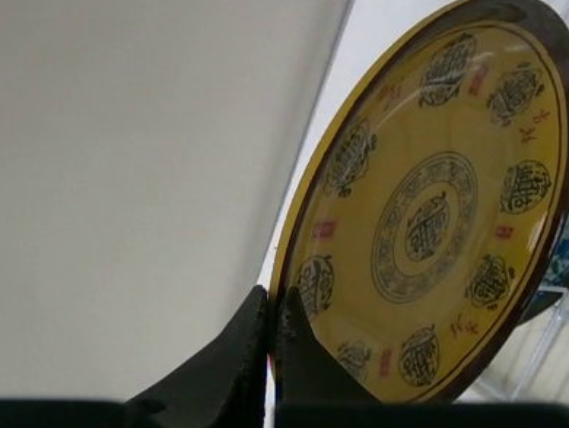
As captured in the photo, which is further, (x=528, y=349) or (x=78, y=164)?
(x=78, y=164)

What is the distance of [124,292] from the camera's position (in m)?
0.45

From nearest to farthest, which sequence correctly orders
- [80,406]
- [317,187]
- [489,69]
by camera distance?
1. [80,406]
2. [317,187]
3. [489,69]

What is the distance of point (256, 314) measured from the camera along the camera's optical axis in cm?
11.9

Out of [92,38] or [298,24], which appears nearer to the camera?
[92,38]

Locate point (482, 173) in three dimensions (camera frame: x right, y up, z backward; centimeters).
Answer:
(7.1, 1.5, -20.4)

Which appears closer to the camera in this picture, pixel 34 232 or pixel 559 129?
pixel 559 129

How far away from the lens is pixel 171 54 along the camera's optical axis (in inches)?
15.44

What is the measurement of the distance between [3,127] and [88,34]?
2.93 inches

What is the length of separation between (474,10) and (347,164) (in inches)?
2.38

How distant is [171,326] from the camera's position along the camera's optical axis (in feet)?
1.66

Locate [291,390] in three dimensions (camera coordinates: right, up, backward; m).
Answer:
(0.001, -0.025, -0.081)

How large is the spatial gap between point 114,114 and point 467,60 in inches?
10.39

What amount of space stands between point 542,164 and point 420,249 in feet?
0.19

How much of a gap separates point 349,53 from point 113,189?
216mm

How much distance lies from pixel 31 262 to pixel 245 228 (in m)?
0.19

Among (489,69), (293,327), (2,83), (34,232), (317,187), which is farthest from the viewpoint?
(34,232)

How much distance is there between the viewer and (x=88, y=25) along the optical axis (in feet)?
1.14

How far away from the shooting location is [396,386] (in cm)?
19.6

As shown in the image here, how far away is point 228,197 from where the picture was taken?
1.593 feet

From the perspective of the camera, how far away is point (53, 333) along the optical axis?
1.388 feet

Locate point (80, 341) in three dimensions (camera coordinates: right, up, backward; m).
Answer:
(-0.158, -0.098, -0.443)

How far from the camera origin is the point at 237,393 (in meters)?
0.08
